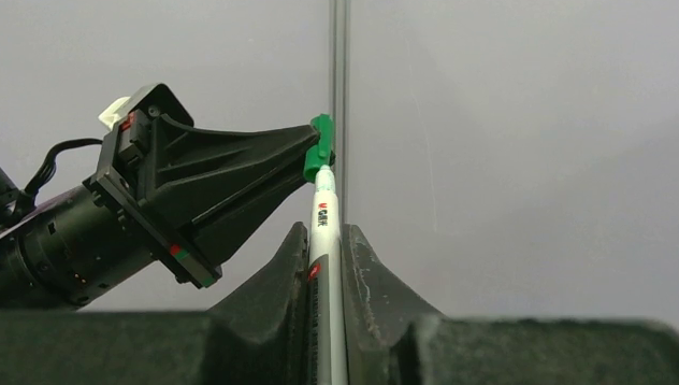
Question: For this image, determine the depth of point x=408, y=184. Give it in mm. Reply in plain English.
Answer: I'd say 902 mm.

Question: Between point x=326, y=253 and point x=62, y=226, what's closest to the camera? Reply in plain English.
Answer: Point x=326, y=253 is the nearer one.

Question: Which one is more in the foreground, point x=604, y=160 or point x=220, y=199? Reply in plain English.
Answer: Point x=220, y=199, I think.

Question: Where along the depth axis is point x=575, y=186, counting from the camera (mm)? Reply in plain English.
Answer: Close to 703 mm.

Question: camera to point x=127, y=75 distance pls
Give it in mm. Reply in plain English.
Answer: The camera is 654 mm from point x=127, y=75.

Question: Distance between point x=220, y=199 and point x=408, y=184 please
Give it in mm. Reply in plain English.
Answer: Just about 708 mm.

